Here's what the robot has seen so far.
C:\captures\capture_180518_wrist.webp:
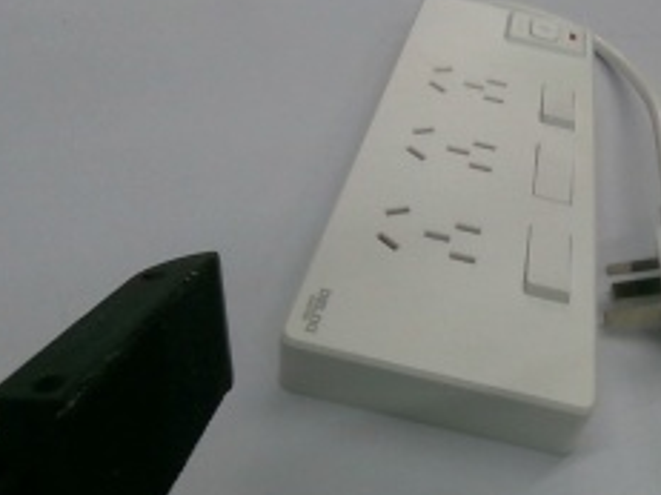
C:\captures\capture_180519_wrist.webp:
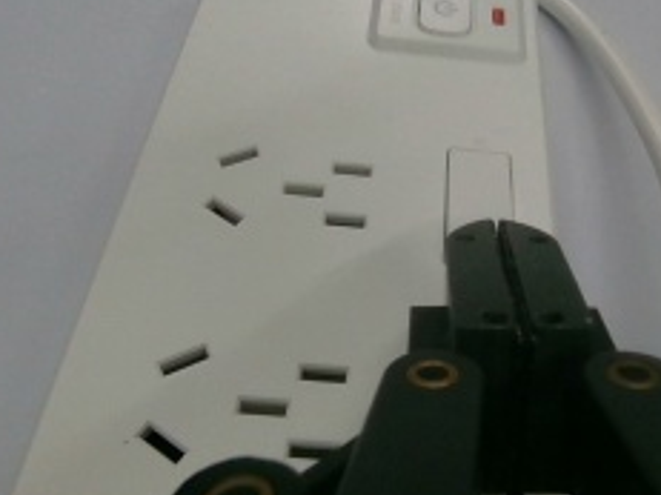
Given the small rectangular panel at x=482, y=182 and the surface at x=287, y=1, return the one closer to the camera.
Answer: the small rectangular panel at x=482, y=182
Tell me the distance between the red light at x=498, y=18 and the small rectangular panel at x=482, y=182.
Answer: around 0.052 metres
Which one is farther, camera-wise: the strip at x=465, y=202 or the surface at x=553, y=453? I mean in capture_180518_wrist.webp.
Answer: the strip at x=465, y=202
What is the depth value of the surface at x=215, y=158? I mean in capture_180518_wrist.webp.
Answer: around 0.250 metres
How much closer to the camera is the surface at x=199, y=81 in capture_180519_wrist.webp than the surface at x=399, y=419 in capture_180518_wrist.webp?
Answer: 0.035 metres
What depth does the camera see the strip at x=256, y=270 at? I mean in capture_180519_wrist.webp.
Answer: around 0.117 metres
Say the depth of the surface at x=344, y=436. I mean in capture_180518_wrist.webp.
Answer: around 0.175 metres
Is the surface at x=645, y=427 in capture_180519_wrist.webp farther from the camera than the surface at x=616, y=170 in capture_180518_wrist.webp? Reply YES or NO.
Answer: NO
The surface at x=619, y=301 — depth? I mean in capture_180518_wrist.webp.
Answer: around 0.203 metres
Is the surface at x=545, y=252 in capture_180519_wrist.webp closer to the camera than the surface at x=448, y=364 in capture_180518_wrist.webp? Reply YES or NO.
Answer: YES
